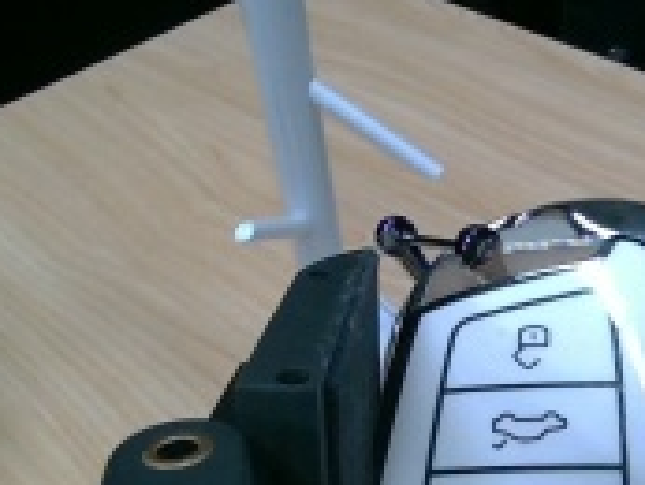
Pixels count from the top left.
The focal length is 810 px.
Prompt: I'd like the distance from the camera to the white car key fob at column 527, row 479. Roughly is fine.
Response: 0.09 m

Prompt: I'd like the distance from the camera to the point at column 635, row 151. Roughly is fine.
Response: 0.46 m

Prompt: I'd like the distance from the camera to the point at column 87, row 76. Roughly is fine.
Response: 0.61 m

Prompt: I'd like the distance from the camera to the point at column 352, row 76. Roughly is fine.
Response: 0.57 m

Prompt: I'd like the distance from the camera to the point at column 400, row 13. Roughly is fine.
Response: 0.63 m

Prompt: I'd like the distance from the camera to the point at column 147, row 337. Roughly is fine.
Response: 0.40 m

